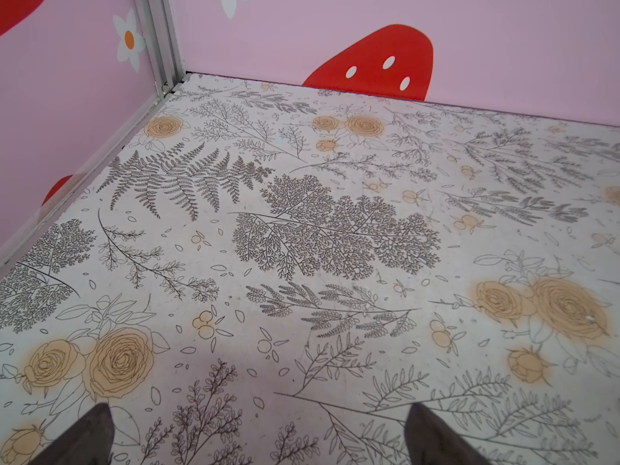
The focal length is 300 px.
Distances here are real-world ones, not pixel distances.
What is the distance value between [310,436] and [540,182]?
0.280m

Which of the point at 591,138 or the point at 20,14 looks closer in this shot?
the point at 20,14

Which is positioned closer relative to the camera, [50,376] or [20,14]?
[50,376]

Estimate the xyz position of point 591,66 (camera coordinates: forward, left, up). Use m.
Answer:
(0.375, -0.286, 0.160)

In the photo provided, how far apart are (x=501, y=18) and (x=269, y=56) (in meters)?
0.253

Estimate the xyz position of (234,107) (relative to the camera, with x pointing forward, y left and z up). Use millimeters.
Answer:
(342, 90, 135)

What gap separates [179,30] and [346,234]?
0.366 metres

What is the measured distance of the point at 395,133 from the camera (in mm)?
330

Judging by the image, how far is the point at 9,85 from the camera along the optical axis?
8.54 inches

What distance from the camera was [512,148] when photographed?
328mm

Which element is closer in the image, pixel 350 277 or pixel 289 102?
pixel 350 277

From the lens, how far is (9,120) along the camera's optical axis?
0.219m

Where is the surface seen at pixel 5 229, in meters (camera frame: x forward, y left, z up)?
(0.224, 0.272, 0.004)

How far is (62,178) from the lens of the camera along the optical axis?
27.6 centimetres

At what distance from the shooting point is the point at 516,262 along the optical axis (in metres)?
0.235

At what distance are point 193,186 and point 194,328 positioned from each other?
12.7 cm

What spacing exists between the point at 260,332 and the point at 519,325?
158 mm

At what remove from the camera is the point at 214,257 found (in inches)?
8.17

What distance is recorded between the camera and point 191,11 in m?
0.378

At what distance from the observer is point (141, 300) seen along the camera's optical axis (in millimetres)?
179

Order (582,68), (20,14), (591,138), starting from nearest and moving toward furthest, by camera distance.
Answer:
(20,14) < (591,138) < (582,68)

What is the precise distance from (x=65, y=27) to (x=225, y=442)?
366 mm

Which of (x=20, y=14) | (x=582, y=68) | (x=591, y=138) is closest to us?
(x=20, y=14)
